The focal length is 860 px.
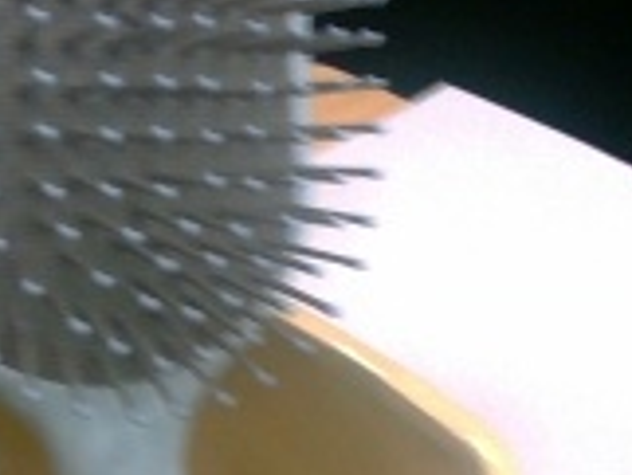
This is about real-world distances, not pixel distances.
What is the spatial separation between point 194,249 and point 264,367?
3.6 centimetres

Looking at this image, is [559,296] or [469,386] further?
[559,296]

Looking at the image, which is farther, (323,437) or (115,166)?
(323,437)

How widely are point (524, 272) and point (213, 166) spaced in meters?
0.264

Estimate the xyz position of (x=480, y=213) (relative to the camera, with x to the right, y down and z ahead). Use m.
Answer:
(0.078, -0.011, 0.405)

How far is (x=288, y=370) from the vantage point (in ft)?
0.507

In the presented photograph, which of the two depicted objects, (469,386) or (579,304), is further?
(579,304)

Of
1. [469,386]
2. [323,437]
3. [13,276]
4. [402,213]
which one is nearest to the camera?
[13,276]

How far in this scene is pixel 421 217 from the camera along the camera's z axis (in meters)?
0.392

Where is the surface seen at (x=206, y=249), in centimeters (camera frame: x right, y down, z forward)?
(-1.7, 0.2, 13.2)

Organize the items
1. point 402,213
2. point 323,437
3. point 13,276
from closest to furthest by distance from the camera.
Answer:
point 13,276 < point 323,437 < point 402,213

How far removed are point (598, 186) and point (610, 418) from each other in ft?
0.570

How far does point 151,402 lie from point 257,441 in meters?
0.043

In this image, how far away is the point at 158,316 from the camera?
131 mm

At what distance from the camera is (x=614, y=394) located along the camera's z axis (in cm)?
31.5

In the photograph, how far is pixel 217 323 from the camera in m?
0.134

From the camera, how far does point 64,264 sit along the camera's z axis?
0.125m

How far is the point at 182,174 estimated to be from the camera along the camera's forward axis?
5.07 inches

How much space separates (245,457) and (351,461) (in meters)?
0.031

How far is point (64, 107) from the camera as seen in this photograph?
12.2cm

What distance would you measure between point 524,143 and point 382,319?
187 millimetres

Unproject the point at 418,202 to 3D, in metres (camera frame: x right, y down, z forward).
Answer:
(0.048, -0.016, 0.404)

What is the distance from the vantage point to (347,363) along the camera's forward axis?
144 millimetres
